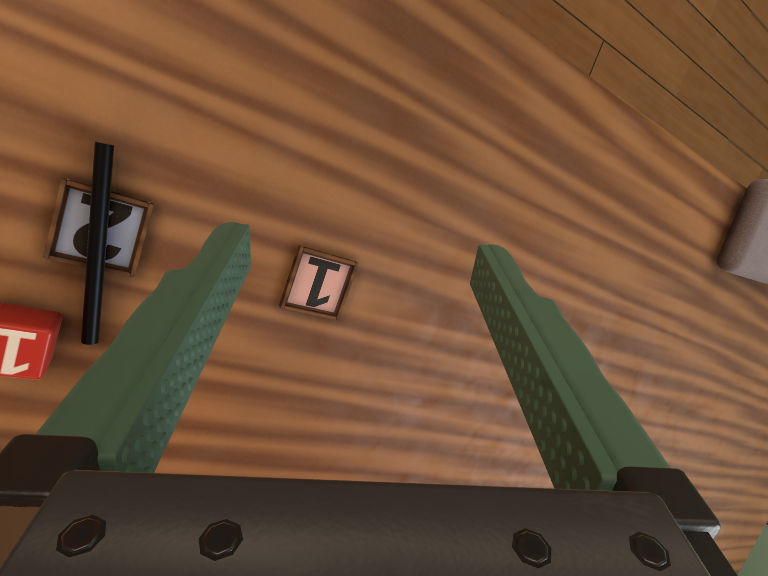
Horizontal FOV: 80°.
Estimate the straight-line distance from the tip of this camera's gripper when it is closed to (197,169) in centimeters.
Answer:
25.5

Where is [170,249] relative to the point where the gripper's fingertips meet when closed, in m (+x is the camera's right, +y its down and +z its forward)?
(-0.166, -0.019, 0.206)

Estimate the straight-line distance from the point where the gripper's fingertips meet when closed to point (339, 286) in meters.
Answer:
0.28

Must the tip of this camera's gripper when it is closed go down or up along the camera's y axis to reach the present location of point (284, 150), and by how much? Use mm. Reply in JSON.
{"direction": "up", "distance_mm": 104}

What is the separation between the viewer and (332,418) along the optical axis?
0.49m

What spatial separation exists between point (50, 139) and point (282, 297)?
0.20 metres

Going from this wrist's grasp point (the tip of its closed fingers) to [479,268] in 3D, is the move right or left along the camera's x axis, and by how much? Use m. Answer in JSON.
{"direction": "right", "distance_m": 0.041}

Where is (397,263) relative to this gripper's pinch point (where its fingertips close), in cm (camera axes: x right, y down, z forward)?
(2.1, -1.3, 29.9)

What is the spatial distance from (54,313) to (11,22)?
7.71 inches

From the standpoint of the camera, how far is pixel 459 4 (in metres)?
0.41

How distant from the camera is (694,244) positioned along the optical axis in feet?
2.18

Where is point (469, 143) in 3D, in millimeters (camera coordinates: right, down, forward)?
(85, -144, 460)

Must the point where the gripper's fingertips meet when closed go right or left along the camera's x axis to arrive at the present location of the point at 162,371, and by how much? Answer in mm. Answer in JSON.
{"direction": "left", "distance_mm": 37}

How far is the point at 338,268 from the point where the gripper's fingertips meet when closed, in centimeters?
27.2

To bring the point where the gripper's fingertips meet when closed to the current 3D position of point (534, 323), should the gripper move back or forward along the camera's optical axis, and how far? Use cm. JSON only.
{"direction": "back", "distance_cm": 4.6}

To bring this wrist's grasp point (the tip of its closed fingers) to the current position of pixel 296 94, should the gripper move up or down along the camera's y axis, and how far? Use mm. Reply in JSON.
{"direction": "up", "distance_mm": 147}

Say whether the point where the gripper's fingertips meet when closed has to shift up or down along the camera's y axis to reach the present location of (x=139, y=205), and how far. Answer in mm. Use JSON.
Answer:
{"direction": "up", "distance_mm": 51}

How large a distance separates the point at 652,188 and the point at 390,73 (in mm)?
392

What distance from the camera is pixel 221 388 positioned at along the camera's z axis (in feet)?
1.40

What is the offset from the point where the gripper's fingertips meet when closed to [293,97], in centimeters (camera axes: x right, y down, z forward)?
(-6.7, -14.4, 21.0)
